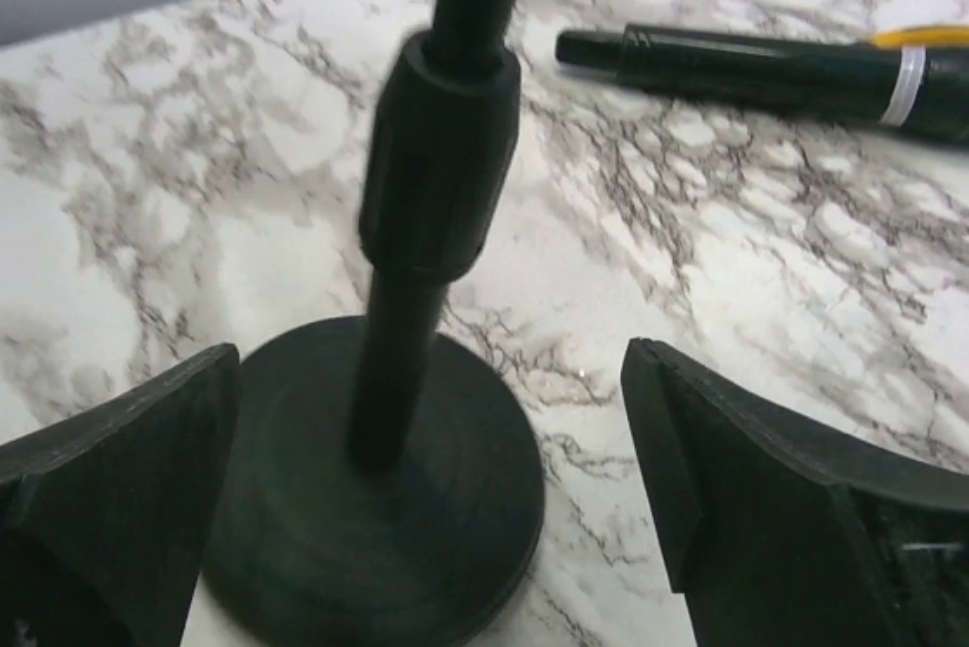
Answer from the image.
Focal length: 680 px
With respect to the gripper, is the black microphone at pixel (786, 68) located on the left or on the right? right
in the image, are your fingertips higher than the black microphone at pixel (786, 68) no
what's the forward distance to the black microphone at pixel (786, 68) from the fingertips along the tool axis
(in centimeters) ~20.8 cm
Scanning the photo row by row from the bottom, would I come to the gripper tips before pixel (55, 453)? no
